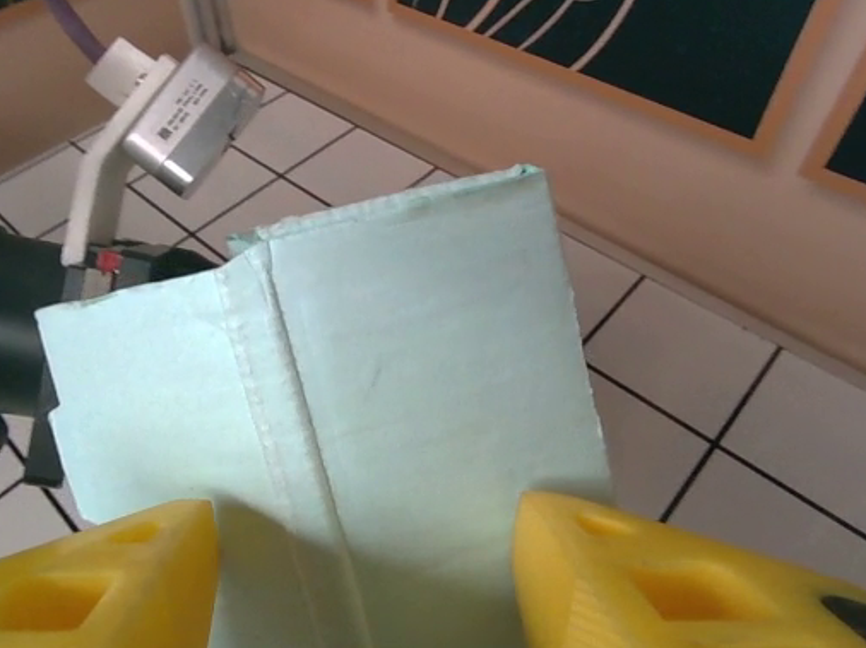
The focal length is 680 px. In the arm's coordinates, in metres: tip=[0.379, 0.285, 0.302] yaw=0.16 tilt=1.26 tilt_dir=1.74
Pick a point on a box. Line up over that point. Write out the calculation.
Box: at (403, 380)
Where the gripper would land: (365, 531)
Gap right in the image ~ 0.005 m
Gap up in the image ~ 0.011 m
Image right, in the arm's axes = (cos(yaw), sin(yaw)) = (cos(0.16), sin(0.16)) = (0.987, 0.159)
Image up, in the arm's axes = (-sin(yaw), cos(yaw)) = (-0.159, 0.987)
Move = gap right * image right + gap up * image up = 0.005 * (0.987, 0.159) + 0.011 * (-0.159, 0.987) = (0.003, 0.012) m
New position = tip + move = (0.379, 0.285) + (0.003, 0.012) = (0.382, 0.297) m
Distance to move = sqrt(0.003**2 + 0.012**2) = 0.012 m
Lined up before moving (within 0.02 m)? 0.012 < 0.02, so yes
